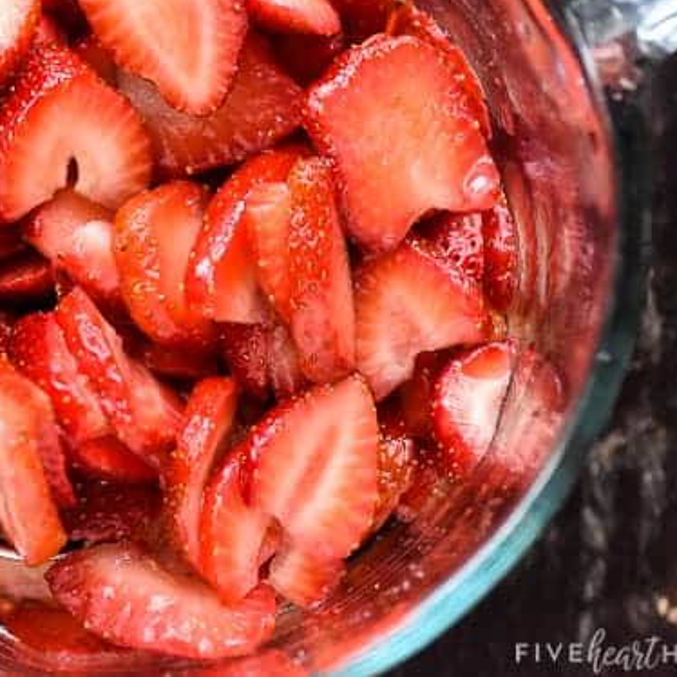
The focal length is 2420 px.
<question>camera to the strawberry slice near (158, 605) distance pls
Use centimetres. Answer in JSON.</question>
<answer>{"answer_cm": 36.6}</answer>
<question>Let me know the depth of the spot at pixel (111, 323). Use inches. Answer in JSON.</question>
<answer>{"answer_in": 14.7}</answer>
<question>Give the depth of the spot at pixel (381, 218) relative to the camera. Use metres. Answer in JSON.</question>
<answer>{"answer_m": 0.366}</answer>
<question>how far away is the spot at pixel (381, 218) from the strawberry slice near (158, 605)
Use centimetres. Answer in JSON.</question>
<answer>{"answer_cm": 6.7}</answer>
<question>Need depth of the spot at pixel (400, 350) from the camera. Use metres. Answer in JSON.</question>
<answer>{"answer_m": 0.371}</answer>
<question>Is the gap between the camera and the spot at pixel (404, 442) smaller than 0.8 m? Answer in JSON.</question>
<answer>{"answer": true}</answer>
